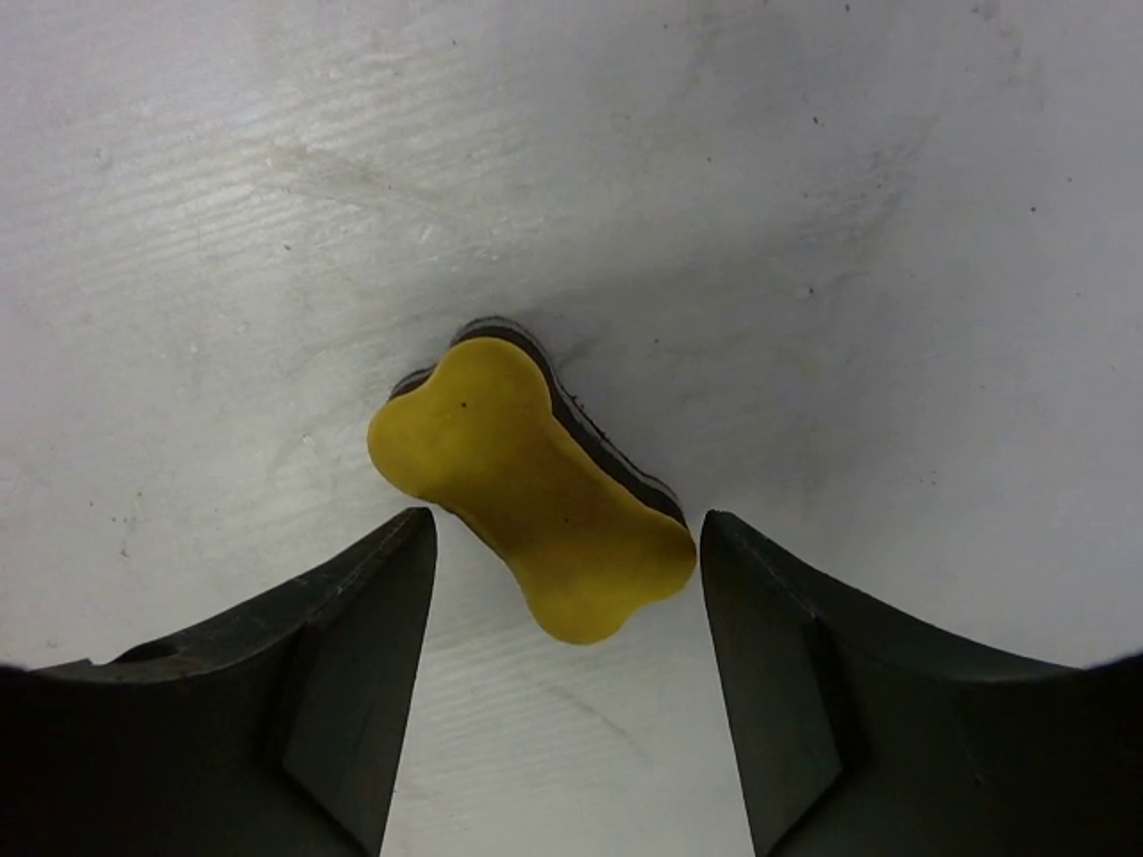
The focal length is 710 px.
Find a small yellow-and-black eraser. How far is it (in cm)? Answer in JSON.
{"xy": [536, 486], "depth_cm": 14.0}
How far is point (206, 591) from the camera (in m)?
0.170
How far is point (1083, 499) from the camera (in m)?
0.164
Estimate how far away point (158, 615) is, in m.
0.173
